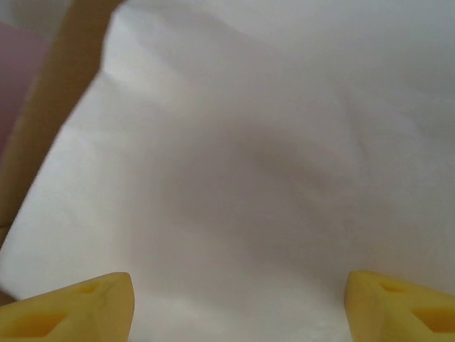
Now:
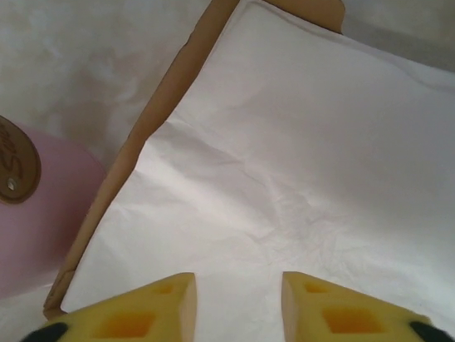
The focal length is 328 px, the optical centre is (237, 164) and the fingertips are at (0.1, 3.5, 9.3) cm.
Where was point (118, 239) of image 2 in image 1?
[77, 186]
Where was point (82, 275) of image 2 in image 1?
[20, 240]
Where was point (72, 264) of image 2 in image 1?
[1, 220]
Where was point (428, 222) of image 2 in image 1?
out of view
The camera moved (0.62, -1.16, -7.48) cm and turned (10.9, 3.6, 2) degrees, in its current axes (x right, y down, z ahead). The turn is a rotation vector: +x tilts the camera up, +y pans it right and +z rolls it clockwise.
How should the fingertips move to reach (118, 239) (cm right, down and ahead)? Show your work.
In image 1: (77, 186)
Lens distortion: small
Corrected for the turn = (77, 186) rotated by (-10.9, -3.6, -2) degrees = (47, 259)
Disparity in x = 47 - 118 = -71 px
Pixels from centre = 47 - 237 = -190 px
Depth = (focal length * move right - pixels from centre * move ahead) / disparity = (328 * 0.62 - (-190) * (-7.48)) / (-71) = (203.36 - 1421.2) / (-71) = -1217.84 / (-71) = 17.2 cm
Right of the camera = (x - centre x) * depth / focal length = (118 - 237) * 17.2 / 328 = -6.2 cm
Down from the camera = (y - centre y) * depth / focal length = (239 - 164) * 17.2 / 328 = 3.9 cm
Offset = (right, down, depth) - fingertips = (-6.2, 3.9, 17.2) - (0.1, 3.5, 9.3) = (-6.3, 0.4, 7.9) cm
Between the fingers? no
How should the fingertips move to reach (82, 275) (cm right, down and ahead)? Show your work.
In image 1: (20, 240)
Lens distortion: small
Corrected for the turn = (20, 240) rotated by (-10.9, -3.6, -2) degrees = (-24, 324)
Disparity in x = -24 - 82 = -106 px
Pixels from centre = -24 - 237 = -261 px
Depth = (focal length * move right - pixels from centre * move ahead) / disparity = (328 * 0.62 - (-261) * (-7.48)) / (-106) = (203.36 - 1952.28) / (-106) = -1748.92 / (-106) = 16.5 cm
Right of the camera ≈ -7.9 cm
Down from the camera ≈ 5.7 cm
Offset = (right, down, depth) - fingertips = (-7.9, 5.7, 16.5) - (0.1, 3.5, 9.3) = (-8.0, 2.2, 7.2) cm
Between the fingers? no
